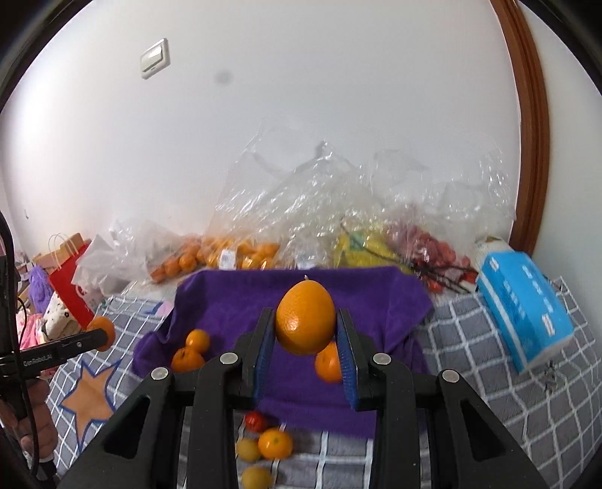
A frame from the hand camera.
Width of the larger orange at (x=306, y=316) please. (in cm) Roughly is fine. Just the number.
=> 3
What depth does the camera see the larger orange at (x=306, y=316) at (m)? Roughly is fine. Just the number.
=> 0.11
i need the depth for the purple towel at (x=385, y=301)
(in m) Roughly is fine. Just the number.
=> 0.29
